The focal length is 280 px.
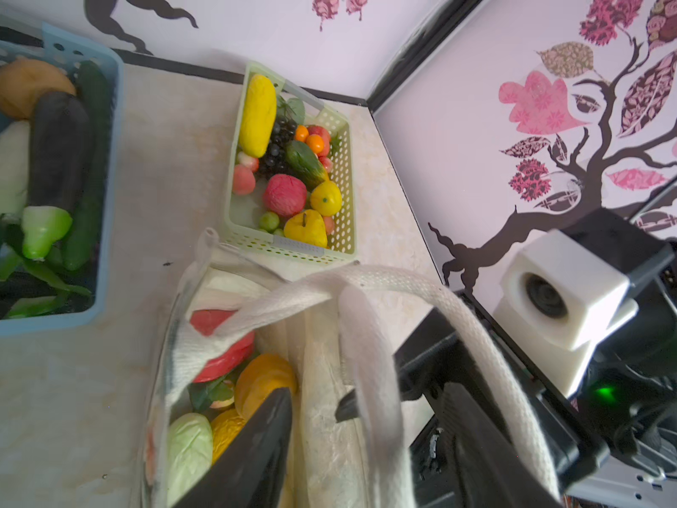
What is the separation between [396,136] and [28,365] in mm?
811

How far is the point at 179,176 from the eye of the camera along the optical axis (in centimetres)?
43.1

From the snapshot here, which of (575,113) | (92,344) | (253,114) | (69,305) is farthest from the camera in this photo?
(575,113)

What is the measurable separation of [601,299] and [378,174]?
26.07 inches

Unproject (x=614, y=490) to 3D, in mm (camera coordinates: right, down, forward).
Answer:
(330, 264, 320)

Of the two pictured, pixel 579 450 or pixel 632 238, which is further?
pixel 579 450

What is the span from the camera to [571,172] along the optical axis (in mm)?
529

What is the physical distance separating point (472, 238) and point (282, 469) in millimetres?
727

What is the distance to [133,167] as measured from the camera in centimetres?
40.1

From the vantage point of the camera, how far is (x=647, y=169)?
449 millimetres

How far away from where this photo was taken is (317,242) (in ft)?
1.492

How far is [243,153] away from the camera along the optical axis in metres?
0.464

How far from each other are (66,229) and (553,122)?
766 mm

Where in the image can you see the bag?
(327,422)

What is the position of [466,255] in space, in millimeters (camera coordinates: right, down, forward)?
(347, 4, 738)

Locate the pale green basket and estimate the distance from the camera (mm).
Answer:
(347, 198), 516 mm

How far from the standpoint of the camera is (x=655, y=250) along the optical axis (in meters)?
0.086

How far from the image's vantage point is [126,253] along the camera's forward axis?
1.208 ft

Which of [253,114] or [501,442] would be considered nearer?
[501,442]
